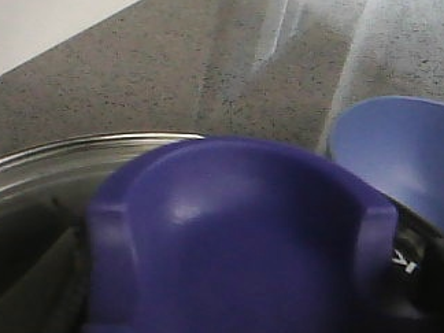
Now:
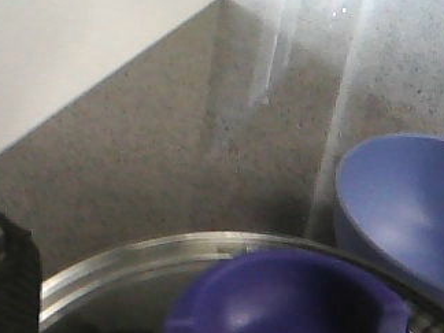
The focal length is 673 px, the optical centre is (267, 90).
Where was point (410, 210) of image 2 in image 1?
[406, 173]
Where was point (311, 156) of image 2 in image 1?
[308, 116]
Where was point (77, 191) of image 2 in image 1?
[61, 129]
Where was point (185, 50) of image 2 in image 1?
[187, 0]
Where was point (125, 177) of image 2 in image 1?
[112, 120]
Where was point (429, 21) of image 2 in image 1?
out of view
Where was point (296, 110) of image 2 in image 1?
[296, 69]
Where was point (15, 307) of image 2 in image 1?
on the gripper
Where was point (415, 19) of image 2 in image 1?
out of view
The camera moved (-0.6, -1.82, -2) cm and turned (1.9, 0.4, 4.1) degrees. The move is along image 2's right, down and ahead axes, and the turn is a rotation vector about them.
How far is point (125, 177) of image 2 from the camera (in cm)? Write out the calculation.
Same point in image 1: (112, 120)
Lens distortion: small
With the camera's turn undone = (112, 120) rotated by (-1.9, -0.4, -4.1) degrees = (110, 154)
Parallax in y = 154 - 177 = -23 px
Pixels from centre = 154 - 90 = 64 px
Depth = (focal length × move down - pixels from centre × move ahead) / parallax = (673 × (-1.82) - 64 × (-2)) / (-23) = (-1224.86 - (-128)) / (-23) = -1096.86 / (-23) = 47.7 cm
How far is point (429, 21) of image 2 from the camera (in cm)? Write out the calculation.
Same point in image 1: out of view, so can't triangulate
Estimated depth ≈ 83.4 cm
